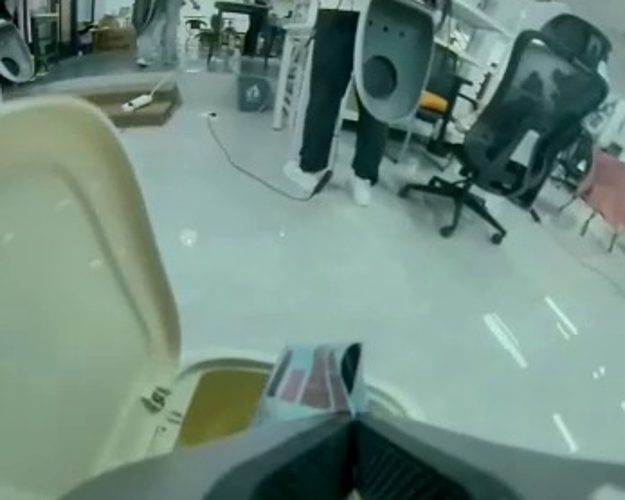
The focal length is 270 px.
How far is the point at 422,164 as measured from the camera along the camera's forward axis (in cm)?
212.9

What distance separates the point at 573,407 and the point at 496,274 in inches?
27.46

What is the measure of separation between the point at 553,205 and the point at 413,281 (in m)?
2.900

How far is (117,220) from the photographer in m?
0.136

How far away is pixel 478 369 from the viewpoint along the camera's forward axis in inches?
28.20

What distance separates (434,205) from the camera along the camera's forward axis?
1560 millimetres

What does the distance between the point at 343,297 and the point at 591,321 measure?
1.459 metres

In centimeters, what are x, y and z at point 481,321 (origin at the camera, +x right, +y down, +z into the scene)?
(64.0, 26.4, 88.4)

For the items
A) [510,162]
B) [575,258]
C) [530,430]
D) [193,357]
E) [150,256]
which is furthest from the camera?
[575,258]

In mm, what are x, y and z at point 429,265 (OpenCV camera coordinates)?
(497, 60, 1084)

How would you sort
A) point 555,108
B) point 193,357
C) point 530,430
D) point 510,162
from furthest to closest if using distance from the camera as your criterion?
point 510,162
point 555,108
point 530,430
point 193,357

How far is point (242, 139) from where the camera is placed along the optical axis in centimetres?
176.1

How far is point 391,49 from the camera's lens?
0.835m

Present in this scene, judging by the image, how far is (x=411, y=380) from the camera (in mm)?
667

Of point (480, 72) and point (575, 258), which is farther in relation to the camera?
point (480, 72)

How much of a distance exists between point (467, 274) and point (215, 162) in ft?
4.579

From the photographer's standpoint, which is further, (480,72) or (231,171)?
(480,72)

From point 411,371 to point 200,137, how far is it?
5.863ft

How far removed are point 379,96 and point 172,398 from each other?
3.431 feet

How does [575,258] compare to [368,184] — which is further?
[575,258]

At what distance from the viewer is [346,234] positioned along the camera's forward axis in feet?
3.742

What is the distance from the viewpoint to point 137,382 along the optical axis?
180 mm

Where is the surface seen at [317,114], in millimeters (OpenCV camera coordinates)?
(13, -571, 1094)
